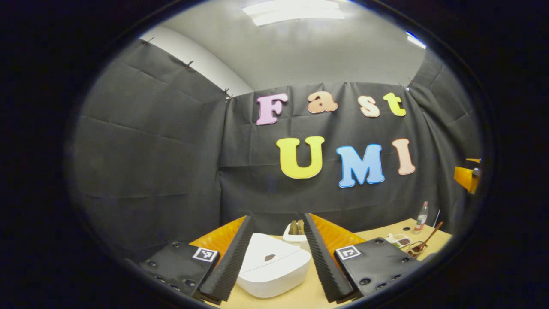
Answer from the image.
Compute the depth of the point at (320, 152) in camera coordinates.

Approximately 36.5 inches.

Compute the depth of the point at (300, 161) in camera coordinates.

Approximately 38.0 inches.

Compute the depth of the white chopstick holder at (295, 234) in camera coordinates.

Approximately 22.7 inches.

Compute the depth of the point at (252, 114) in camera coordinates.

Approximately 48.3 inches.

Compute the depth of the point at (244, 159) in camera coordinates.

Approximately 44.3 inches.

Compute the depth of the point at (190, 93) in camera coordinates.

Approximately 34.9 inches.

